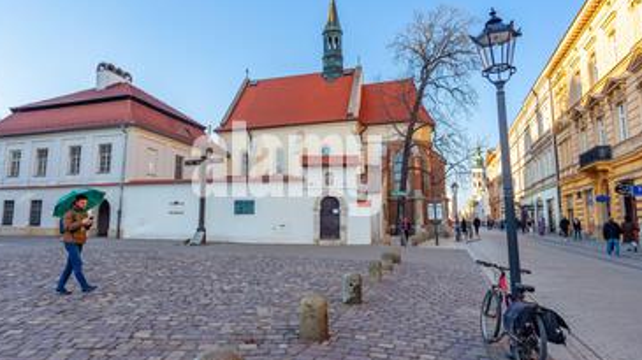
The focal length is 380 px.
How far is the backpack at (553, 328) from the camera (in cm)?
377.2
